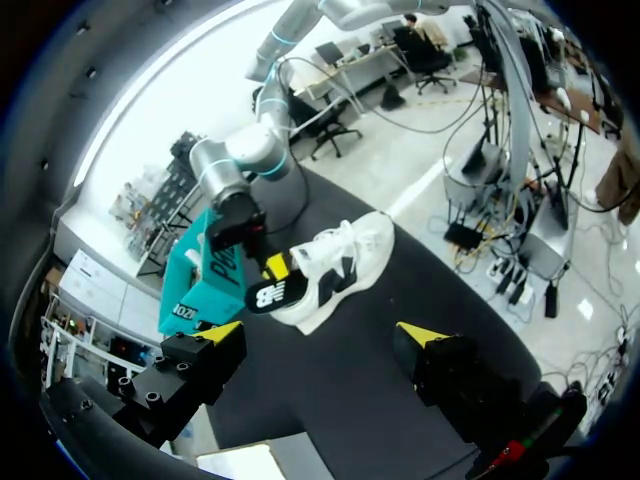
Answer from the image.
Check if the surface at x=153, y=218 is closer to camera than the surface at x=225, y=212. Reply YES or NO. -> NO.
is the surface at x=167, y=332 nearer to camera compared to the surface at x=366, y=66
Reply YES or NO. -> YES.
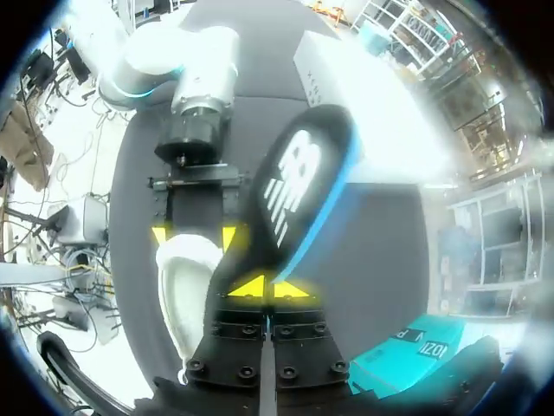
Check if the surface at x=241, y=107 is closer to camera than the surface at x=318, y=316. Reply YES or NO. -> NO.
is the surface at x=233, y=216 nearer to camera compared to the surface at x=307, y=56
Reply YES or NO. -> YES.
